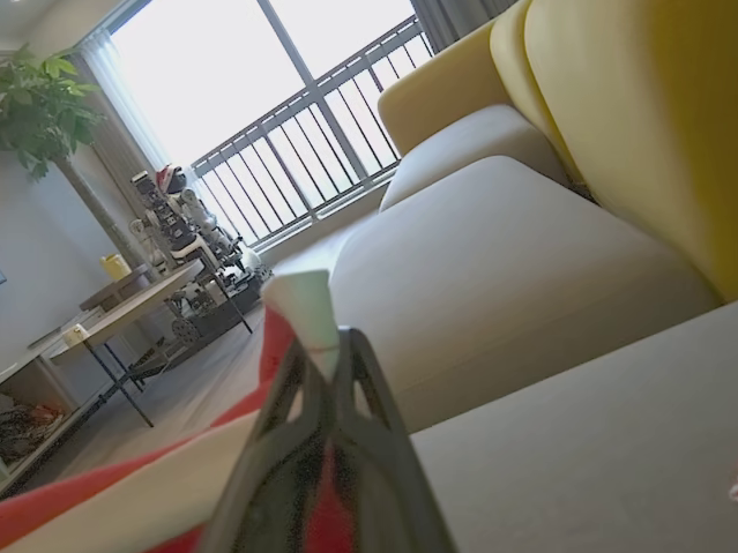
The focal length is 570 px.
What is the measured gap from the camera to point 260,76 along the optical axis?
161.24 inches

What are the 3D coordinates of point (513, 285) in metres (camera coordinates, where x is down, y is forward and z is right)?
(0.013, 0.755, 0.186)

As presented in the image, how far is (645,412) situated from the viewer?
392mm

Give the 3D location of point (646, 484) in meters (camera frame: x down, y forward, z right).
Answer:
(0.119, 0.332, 0.158)

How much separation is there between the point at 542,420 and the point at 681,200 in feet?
1.175

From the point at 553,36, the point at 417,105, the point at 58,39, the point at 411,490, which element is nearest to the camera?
the point at 411,490

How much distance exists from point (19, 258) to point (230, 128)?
1834 mm

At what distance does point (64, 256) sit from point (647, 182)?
11.028 ft

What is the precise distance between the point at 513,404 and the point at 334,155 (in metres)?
3.853

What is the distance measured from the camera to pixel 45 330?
2.937 meters

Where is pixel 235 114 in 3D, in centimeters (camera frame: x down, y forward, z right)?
(-120.5, 421.3, -100.1)

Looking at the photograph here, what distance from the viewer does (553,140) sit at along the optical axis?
174.1cm

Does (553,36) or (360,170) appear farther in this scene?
(360,170)

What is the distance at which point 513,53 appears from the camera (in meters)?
1.743

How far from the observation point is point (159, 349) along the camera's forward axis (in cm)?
324.6

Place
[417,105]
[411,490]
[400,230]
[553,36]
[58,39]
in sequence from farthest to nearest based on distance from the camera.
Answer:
[58,39] > [417,105] > [400,230] > [553,36] > [411,490]

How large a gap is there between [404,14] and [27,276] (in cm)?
284.6

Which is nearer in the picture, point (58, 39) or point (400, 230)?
point (400, 230)

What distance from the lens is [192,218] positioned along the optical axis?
3.154m

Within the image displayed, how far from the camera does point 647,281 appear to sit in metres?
0.681

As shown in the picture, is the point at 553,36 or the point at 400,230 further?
the point at 400,230

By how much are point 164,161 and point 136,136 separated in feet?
0.854

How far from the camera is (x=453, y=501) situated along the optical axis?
404 millimetres
